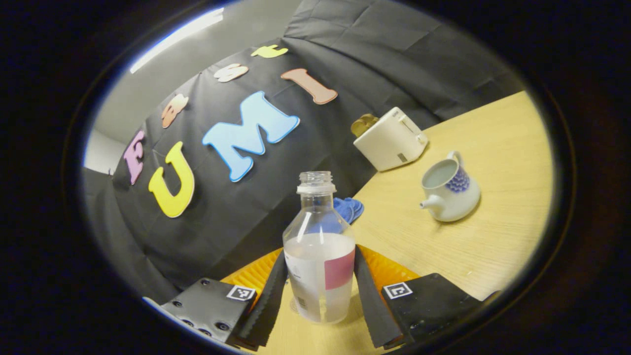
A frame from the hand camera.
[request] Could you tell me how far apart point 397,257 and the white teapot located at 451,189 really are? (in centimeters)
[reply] They're about 14.4 cm apart.
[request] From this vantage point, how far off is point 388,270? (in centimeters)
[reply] Maybe 8.5 cm.
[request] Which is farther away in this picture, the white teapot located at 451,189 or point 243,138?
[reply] Farther: point 243,138
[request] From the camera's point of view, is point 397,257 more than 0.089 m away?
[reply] yes
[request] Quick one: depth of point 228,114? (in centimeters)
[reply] Roughly 57.1 cm from the viewpoint.
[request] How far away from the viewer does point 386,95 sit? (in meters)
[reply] Its depth is about 0.612 m.
